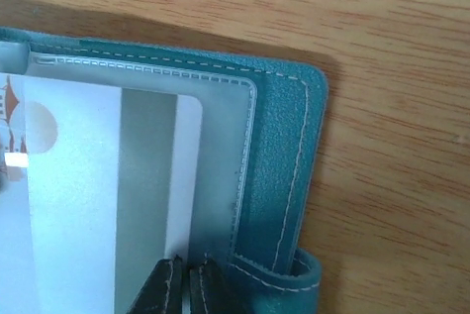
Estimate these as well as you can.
Turning the image 90 degrees counterclockwise, in which half would the thin credit card at pixel [98, 159] land, top or bottom?
=> Bottom
Would the thin credit card at pixel [98, 159] get closer to the centre if the camera's view shifted right?
=> No
